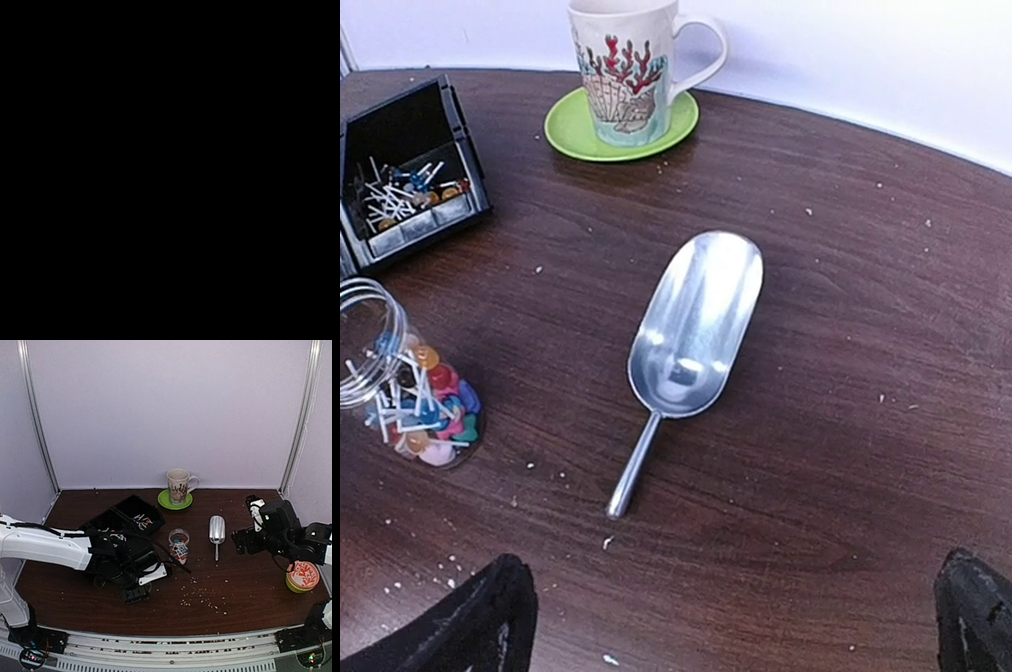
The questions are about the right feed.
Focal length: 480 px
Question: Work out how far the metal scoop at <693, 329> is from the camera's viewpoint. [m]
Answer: about 0.271 m

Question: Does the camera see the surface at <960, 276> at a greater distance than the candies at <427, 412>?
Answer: yes

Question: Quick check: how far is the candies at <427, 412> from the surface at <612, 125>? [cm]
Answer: about 29.3 cm

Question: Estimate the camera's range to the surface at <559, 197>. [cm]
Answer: about 39.7 cm

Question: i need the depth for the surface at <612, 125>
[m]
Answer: about 0.400 m

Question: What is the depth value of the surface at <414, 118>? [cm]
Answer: about 40.0 cm

